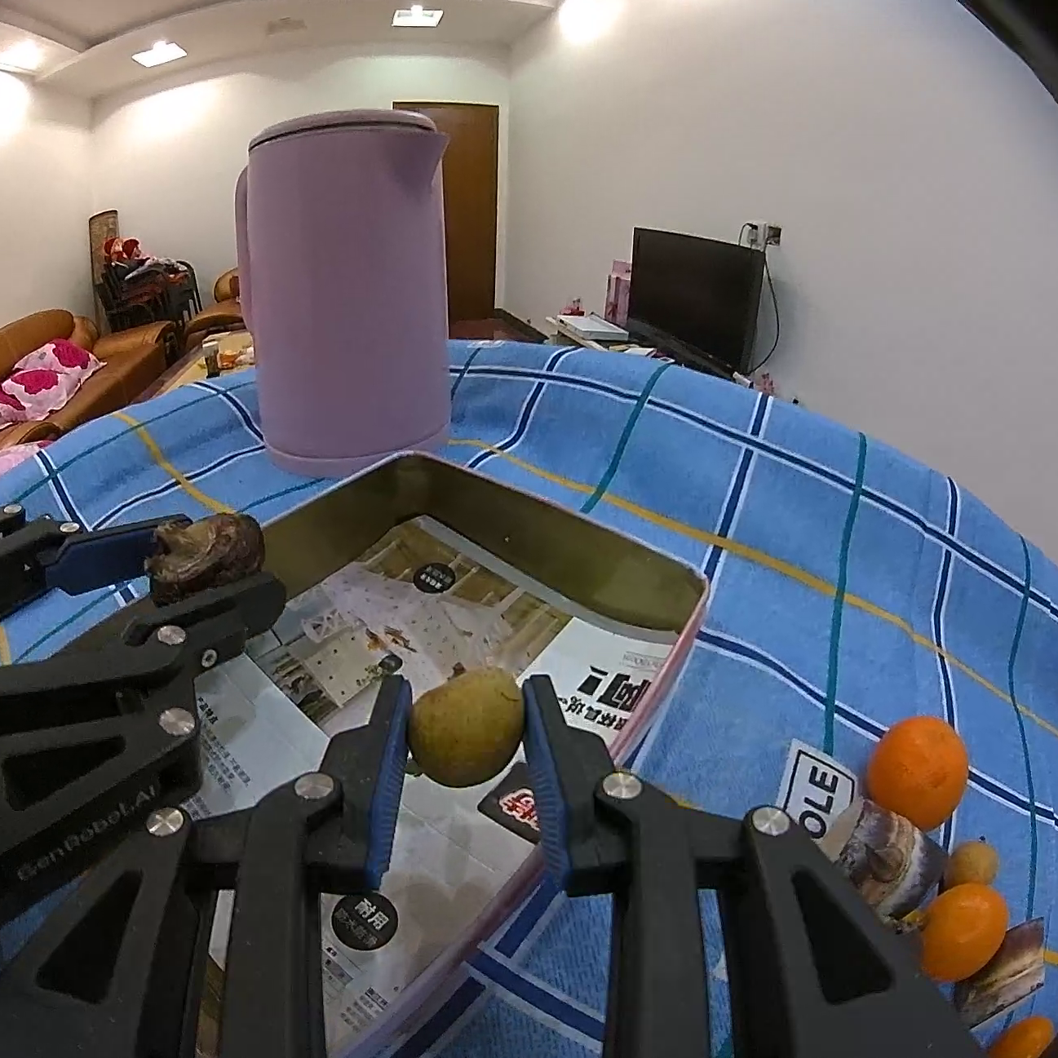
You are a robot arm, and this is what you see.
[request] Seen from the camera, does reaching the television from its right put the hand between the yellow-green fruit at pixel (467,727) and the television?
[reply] no
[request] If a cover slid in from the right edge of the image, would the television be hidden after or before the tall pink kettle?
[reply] before
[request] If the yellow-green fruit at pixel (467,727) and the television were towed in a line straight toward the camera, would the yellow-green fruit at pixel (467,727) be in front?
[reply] yes
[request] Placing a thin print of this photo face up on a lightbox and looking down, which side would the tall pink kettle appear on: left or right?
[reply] left
